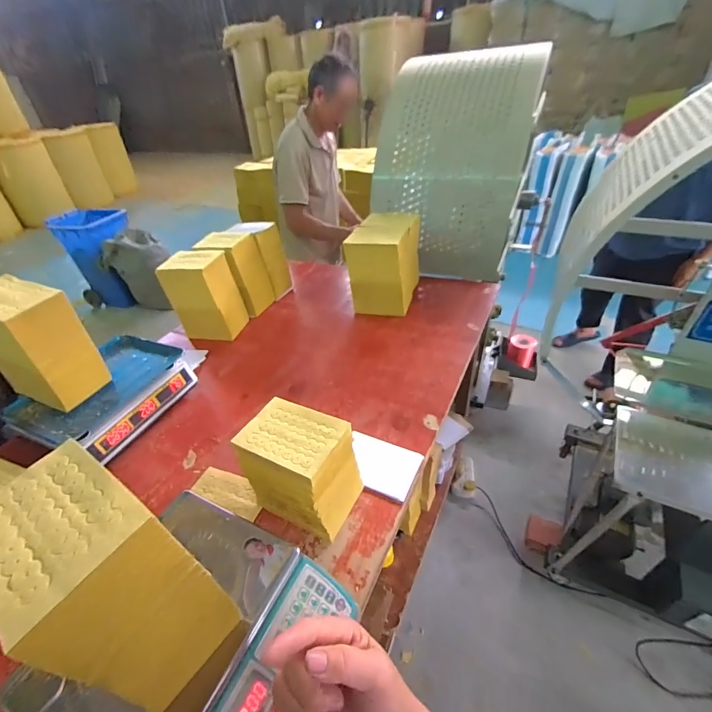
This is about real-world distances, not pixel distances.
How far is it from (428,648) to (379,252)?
1256mm

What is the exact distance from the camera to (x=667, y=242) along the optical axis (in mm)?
1499

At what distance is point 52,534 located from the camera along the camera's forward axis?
11.38 inches

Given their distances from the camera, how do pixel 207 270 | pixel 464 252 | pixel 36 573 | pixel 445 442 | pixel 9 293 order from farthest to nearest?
pixel 464 252 → pixel 445 442 → pixel 207 270 → pixel 9 293 → pixel 36 573

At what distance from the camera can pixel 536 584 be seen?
1.27m

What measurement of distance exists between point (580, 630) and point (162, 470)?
1366 millimetres

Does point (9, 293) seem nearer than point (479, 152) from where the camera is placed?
Yes

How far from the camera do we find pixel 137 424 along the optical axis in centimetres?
76.6

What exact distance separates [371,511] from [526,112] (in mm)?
1193

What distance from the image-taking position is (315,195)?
155.3cm

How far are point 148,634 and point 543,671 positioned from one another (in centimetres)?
133.0

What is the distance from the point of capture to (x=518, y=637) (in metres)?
1.17

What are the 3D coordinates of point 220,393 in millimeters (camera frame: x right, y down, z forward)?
(-333, 92, 886)

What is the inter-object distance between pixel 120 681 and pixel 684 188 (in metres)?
2.06

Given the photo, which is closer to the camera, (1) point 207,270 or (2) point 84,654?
(2) point 84,654

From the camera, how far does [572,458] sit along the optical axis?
1.46 m

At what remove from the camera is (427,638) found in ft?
3.86

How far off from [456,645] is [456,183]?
150.1cm

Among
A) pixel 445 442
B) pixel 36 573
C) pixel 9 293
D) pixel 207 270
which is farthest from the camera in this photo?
pixel 445 442

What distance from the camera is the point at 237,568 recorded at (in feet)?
1.52

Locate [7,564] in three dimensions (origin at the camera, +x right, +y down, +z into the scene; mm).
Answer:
(-276, 165, 270)

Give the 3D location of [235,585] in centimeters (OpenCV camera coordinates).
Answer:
(-15.5, 29.4, 44.8)

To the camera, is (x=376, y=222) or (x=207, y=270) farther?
(x=376, y=222)
